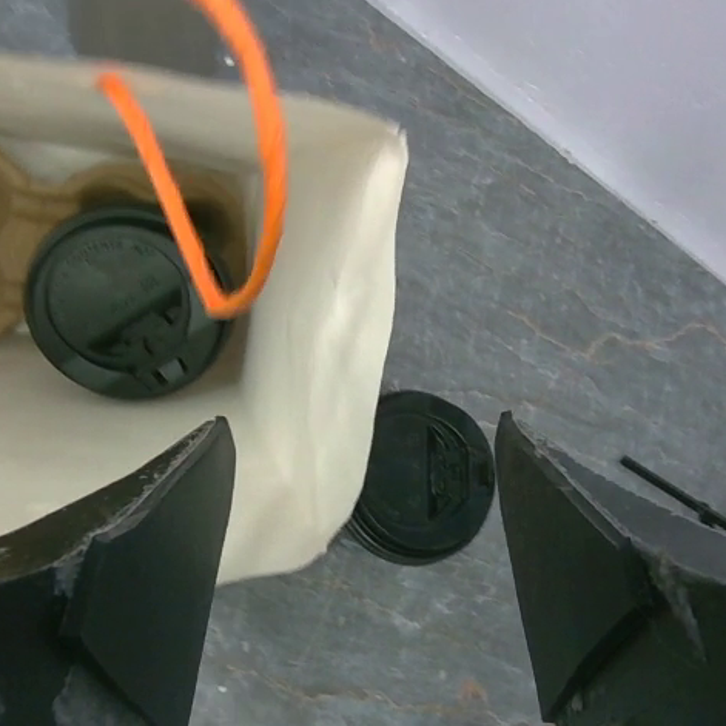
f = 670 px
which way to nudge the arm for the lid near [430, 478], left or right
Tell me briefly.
Relative to my fingers, the lid near [430, 478] is on my right.
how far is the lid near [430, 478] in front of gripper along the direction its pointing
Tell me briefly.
The gripper's remaining advance to be level with the lid near [430, 478] is 8.4 cm.
